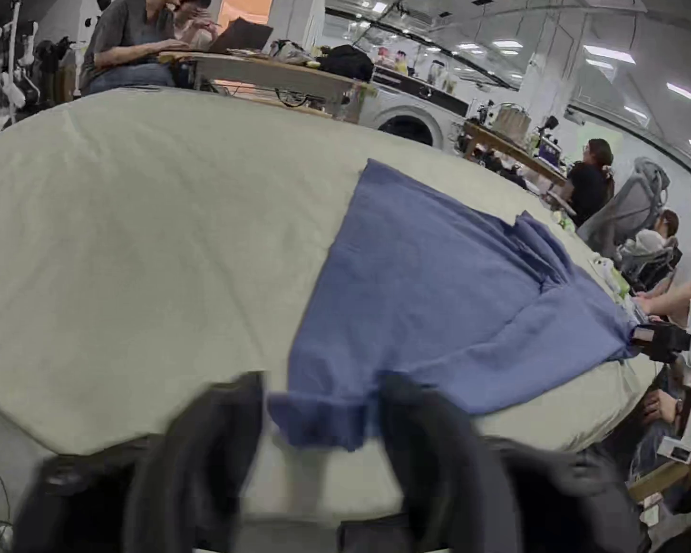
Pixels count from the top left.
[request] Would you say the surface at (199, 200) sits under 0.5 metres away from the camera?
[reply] yes
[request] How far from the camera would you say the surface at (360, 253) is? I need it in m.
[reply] 0.262
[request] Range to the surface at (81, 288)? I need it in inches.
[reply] 5.1
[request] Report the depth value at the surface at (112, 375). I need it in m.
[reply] 0.108
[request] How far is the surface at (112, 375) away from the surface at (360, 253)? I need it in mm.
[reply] 225
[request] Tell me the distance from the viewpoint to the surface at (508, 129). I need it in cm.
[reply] 134.3
